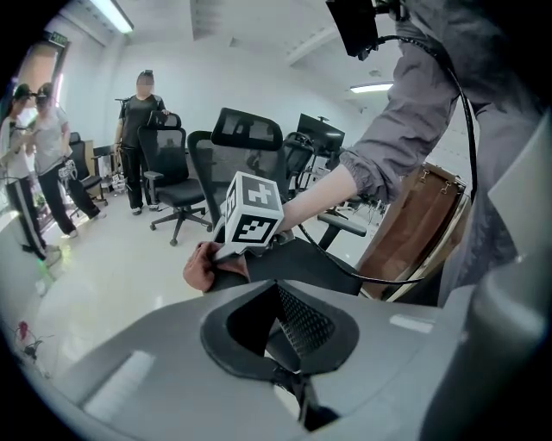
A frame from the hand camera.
Report the depth value at the cloth @ 203,268. [cm]
Answer:
23.2 cm
the depth at the spot at pixel 325,281, in cm?
Answer:
49.5 cm
How far is the spot at pixel 259,150 from where the picture was taken, in cm?
Answer:
59.9 cm
ok so the spot at pixel 312,195 and the spot at pixel 361,291, which one is further away from the camera in this shot
Answer:
the spot at pixel 361,291
Measure how far the spot at pixel 259,150 and the cloth @ 203,268 are from each other. [cm]
Answer:
57.5 cm
Give me the depth of the spot at pixel 341,245. [cm]
Answer:
162.6 cm
From this vantage point, how far off is the spot at pixel 341,189, in cm?
Answer:
20.0 cm
